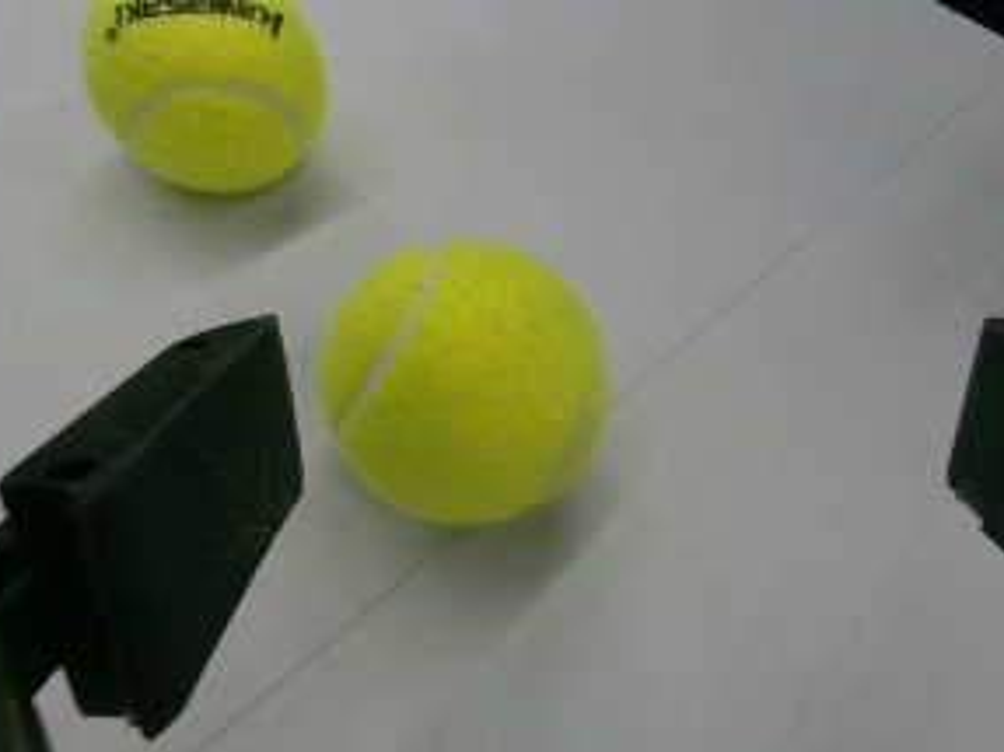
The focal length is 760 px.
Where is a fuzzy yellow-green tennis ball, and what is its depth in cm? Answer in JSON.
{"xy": [463, 379], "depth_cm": 15.0}
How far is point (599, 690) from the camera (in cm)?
17.9
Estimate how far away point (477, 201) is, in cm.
27.0
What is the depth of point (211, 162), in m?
0.218
